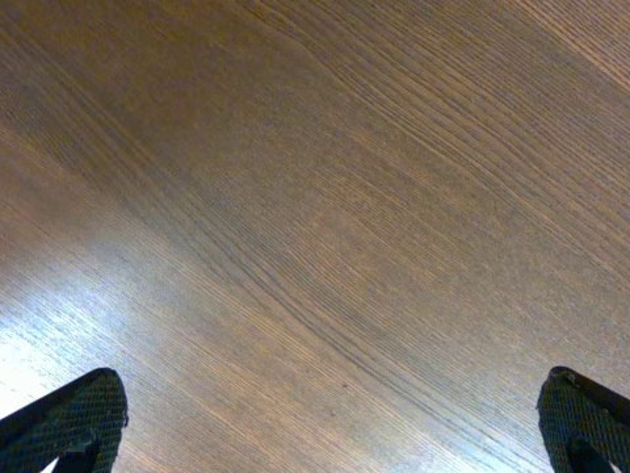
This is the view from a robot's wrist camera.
How far away does the spot at (x=452, y=150) sit from the point where this was shot?
0.291 m
Which object, the spot at (x=219, y=229) or the spot at (x=609, y=432), has more distance to the camera?
the spot at (x=219, y=229)
Depth to the spot at (x=589, y=356), please.
0.296 m
Estimate depth: the spot at (x=257, y=38).
0.302 m
Quick one: depth of the spot at (x=309, y=146)?
0.306 m
The spot at (x=589, y=356) is how far from the spot at (x=309, y=146)?
0.254 m
